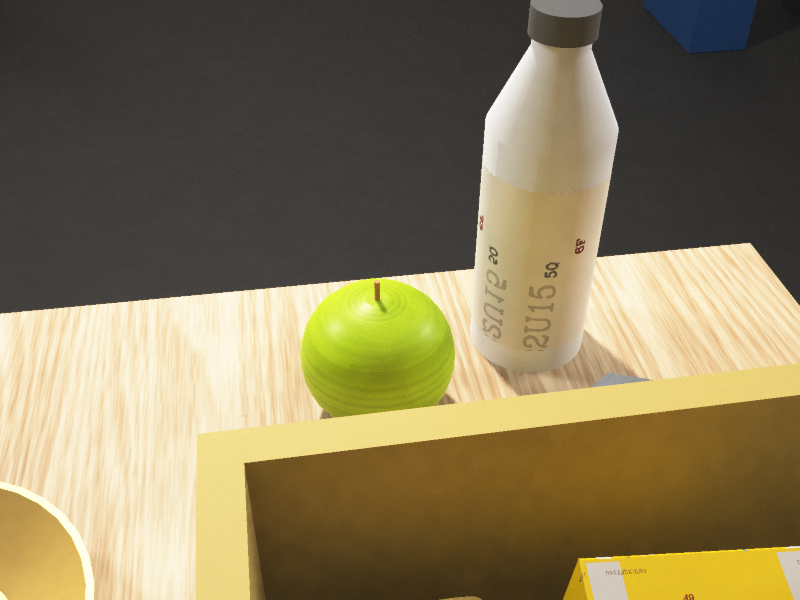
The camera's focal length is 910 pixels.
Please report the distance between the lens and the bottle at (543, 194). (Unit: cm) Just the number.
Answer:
40.3
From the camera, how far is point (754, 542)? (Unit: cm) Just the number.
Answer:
34.3
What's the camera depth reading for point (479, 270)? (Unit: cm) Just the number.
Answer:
45.6
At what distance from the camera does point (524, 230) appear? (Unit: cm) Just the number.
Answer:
41.8
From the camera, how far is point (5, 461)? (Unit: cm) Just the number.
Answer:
42.3
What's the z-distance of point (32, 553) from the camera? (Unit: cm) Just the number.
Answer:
36.8
